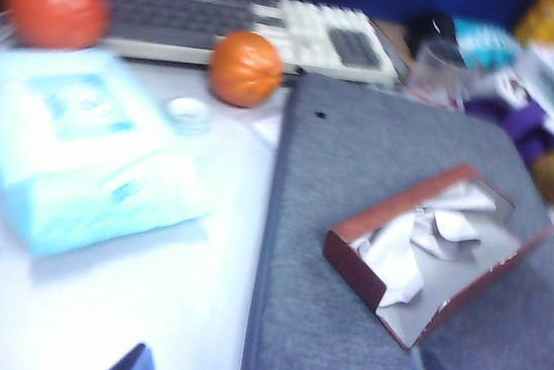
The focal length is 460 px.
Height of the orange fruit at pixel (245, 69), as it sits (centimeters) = 6.7
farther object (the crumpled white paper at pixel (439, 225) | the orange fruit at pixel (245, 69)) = orange fruit
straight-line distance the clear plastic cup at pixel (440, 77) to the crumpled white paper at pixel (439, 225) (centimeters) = 25.5
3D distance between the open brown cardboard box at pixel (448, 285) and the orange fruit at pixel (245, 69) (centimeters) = 27.8
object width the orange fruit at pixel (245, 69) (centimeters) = 7.3
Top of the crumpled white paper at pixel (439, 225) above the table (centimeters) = 5.4
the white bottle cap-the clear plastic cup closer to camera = white bottle cap
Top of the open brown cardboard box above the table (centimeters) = 8.0
